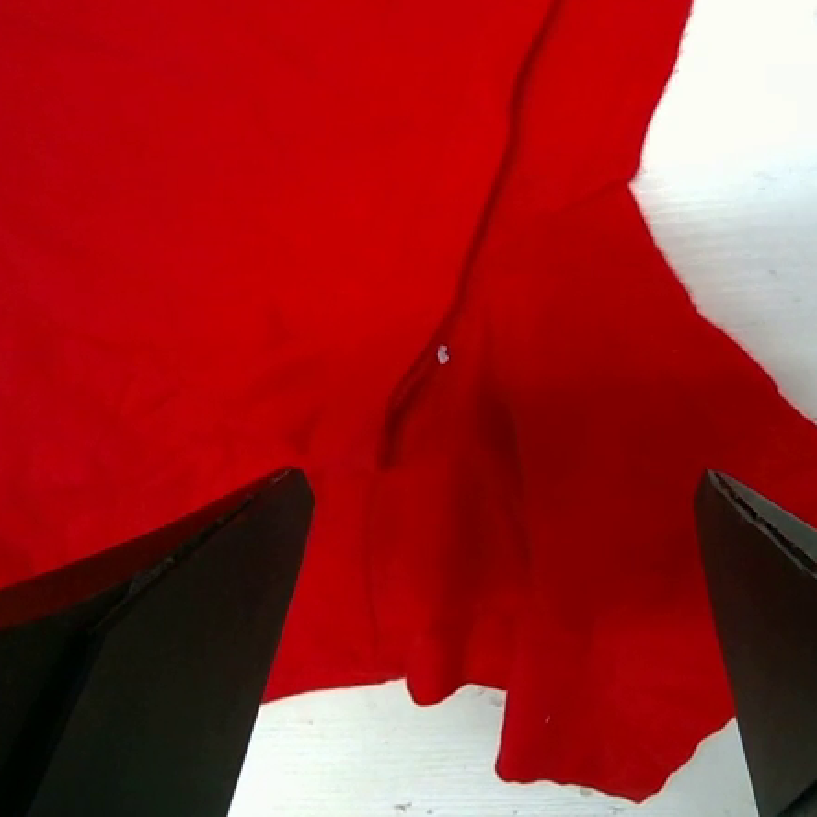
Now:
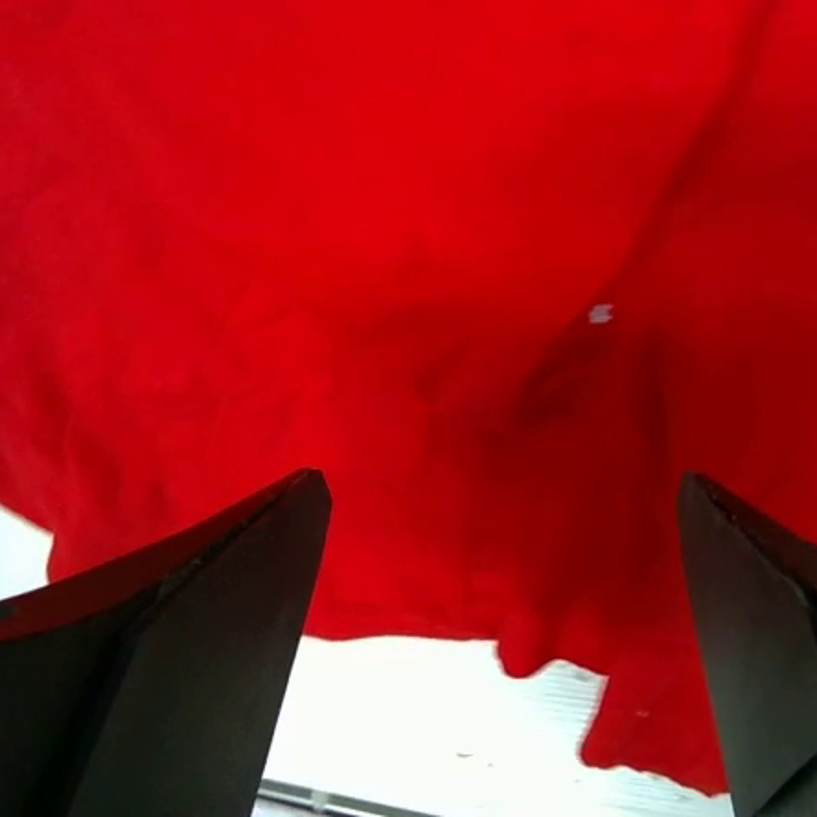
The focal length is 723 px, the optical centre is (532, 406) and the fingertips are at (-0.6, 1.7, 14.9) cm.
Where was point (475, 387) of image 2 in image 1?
[345, 435]
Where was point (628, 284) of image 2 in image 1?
[458, 327]
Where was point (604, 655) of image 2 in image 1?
[502, 671]
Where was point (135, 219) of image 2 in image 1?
[24, 328]
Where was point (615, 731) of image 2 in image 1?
[525, 745]
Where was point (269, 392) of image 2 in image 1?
[163, 470]
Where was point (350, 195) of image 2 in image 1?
[212, 282]
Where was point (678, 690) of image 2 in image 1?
[576, 693]
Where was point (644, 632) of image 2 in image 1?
[535, 642]
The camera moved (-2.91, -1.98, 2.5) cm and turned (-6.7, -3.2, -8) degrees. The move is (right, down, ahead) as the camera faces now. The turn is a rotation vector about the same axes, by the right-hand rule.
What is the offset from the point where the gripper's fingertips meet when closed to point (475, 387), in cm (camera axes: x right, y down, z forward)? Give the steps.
Same point in image 1: (345, 435)
Lens distortion: small
Without the rotation = (345, 435) rotated by (6.7, 3.2, 8) degrees = (390, 327)
Disparity in x = 390 − 475 = -85 px
Pixels from centre = 390 − 532 = -142 px
Depth = (focal length × move right − pixels from centre × move ahead) ÷ disparity = (723 × (-2.91) − (-142) × 2.5) ÷ (-85) = (-2103.93 − (-355)) ÷ (-85) = -1748.93 ÷ (-85) = 20.6 cm
Right of the camera = (x − centre x) × depth ÷ focal length = (475 − 532) × 20.6 ÷ 723 = -1.6 cm
Down from the camera = (y − centre y) × depth ÷ focal length = (387 − 406) × 20.6 ÷ 723 = -0.5 cm
Offset = (right, down, depth) − fingertips = (-1.6, -0.5, 20.6) − (-0.6, 1.7, 14.9) = (-1.0, -2.2, 5.7) cm
Between the fingers? no
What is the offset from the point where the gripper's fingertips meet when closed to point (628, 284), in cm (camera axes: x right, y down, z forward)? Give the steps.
Same point in image 1: (458, 327)
Lens distortion: small
Without the rotation = (458, 327) rotated by (6.7, 3.2, 8) degrees = (515, 234)
Disparity in x = 515 − 628 = -113 px
Pixels from centre = 515 − 532 = -17 px
Depth = (focal length × move right − pixels from centre × move ahead) ÷ disparity = (723 × (-2.91) − (-17) × 2.5) ÷ (-113) = (-2103.93 − (-42.5)) ÷ (-113) = -2061.43 ÷ (-113) = 18.2 cm
Right of the camera = (x − centre x) × depth ÷ focal length = (628 − 532) × 18.2 ÷ 723 = 2.4 cm
Down from the camera = (y − centre y) × depth ÷ focal length = (284 − 406) × 18.2 ÷ 723 = -3.1 cm
Offset = (right, down, depth) − fingertips = (2.4, -3.1, 18.2) − (-0.6, 1.7, 14.9) = (3.0, -4.8, 3.3) cm
Between the fingers? no
